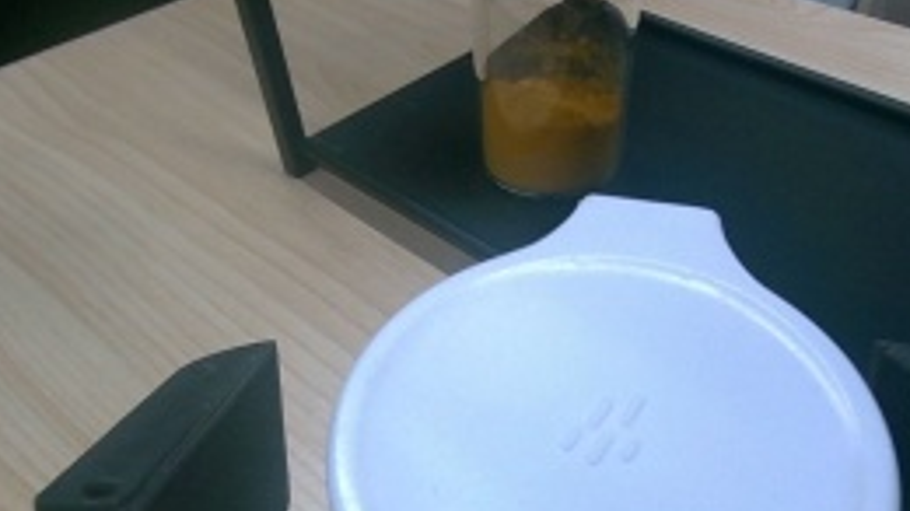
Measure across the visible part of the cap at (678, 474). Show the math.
Real size: about 5.9 cm
Edge pixels: (330, 474), (897, 474)
Apparent size = 897 - 330 = 567 px
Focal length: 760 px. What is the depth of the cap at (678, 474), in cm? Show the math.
Distance = focal length * real size / apparent size = 760 * 5.9 / 567 = 7.9 cm
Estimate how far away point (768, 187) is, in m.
0.379
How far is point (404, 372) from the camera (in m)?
0.088
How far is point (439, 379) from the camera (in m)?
0.087
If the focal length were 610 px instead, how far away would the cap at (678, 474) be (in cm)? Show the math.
Distance = focal length * real size / apparent size = 610 * 5.9 / 567 = 6.3 cm
